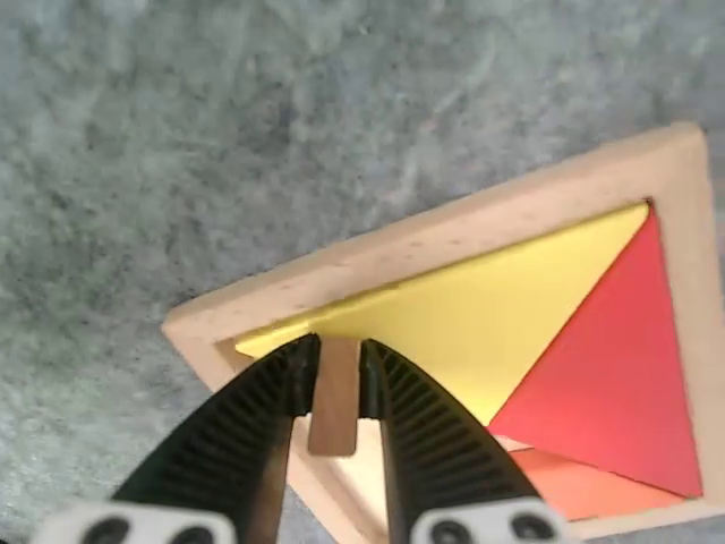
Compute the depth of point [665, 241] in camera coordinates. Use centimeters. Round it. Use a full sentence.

Seen from the camera, point [665, 241] lies at a depth of 10 centimeters.

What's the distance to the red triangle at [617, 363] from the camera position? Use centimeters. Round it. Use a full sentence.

The distance between the lens and the red triangle at [617, 363] is 12 centimeters.

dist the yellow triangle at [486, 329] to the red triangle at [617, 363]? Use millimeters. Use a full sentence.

Between the yellow triangle at [486, 329] and the red triangle at [617, 363], the distance is 33 millimeters.

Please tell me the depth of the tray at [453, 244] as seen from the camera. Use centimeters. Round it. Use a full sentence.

The camera is separated from the tray at [453, 244] by 11 centimeters.

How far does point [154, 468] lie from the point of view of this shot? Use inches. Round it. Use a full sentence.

Point [154, 468] has a depth from the camera of 3 inches.

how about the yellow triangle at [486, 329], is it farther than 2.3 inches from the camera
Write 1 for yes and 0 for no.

1

